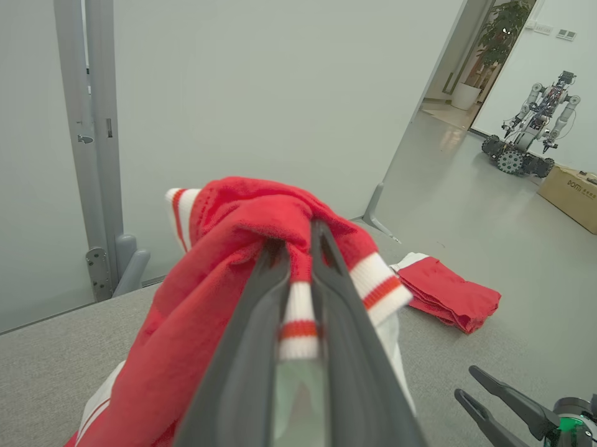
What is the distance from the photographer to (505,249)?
1719 mm

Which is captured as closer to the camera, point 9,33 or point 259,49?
point 9,33

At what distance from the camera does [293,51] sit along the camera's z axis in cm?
64.2

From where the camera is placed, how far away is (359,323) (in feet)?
0.229

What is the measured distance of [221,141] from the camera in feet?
2.166

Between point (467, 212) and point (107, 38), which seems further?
point (467, 212)

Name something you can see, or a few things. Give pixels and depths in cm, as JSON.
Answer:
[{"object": "grey post", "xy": [86, 125], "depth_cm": 47.1}, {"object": "cardboard box", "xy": [595, 201], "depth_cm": 217.0}]

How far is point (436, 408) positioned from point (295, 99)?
2.152 feet

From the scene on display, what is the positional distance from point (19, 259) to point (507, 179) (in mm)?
3317

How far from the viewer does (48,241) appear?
20.95 inches

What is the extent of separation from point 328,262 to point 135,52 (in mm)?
546

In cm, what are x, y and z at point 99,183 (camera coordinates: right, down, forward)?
(-36.9, -7.5, 54.4)

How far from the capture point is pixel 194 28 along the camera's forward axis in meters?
0.496

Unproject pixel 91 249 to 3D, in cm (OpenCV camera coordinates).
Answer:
(-42.0, 5.4, 59.8)

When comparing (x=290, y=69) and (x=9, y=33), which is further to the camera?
(x=290, y=69)

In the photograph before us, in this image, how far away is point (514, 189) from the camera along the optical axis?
2603 millimetres

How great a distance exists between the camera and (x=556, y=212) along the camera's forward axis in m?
2.360

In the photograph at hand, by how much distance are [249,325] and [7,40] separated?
1.734 ft
